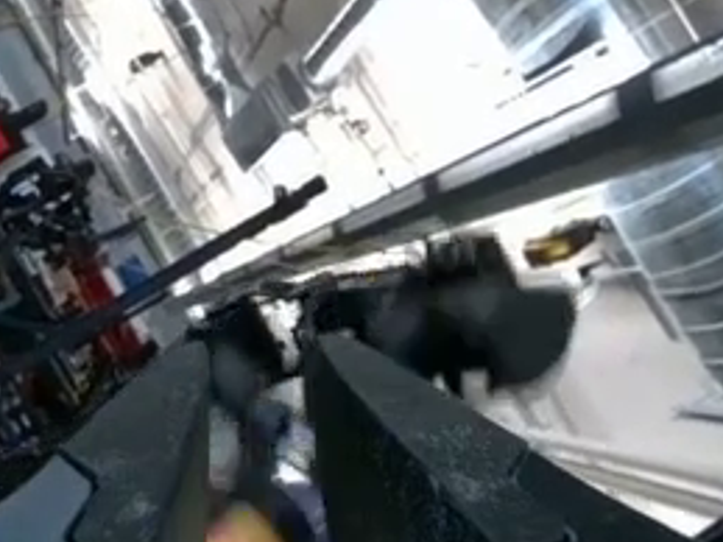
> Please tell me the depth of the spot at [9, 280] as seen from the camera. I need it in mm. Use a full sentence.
The distance from the camera to the spot at [9, 280] is 2454 millimeters.
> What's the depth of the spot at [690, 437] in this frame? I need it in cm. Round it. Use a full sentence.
The spot at [690, 437] appears at a camera distance of 277 centimeters.
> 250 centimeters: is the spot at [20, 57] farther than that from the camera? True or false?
True.
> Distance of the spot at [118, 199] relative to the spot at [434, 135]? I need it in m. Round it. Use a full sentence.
The segment joining the spot at [434, 135] and the spot at [118, 199] has a length of 1.67 meters.
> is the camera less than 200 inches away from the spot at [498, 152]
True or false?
True.
